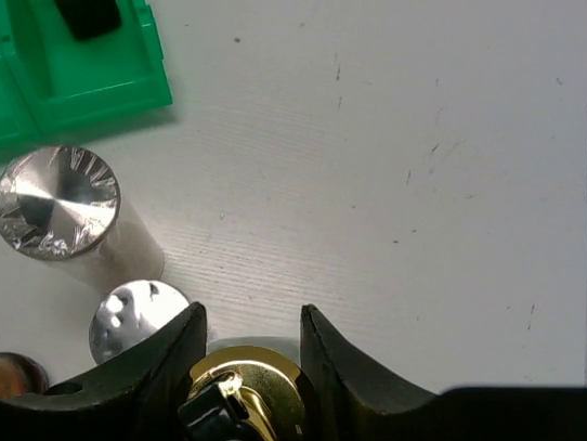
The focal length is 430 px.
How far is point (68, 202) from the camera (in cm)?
23.3
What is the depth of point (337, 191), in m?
0.411
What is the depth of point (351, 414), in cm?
5.5
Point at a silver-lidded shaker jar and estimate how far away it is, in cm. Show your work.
Pixel: (62, 211)
Endpoints: (27, 255), (122, 197)
Span in pixels = sqrt((122 - 27)**2 + (255 - 197)**2) = 111 px
Physical span ~ 5.9 cm
Distance from the camera = focal length * physical span / span in pixels = 430 * 5.9 / 111 = 22.9 cm
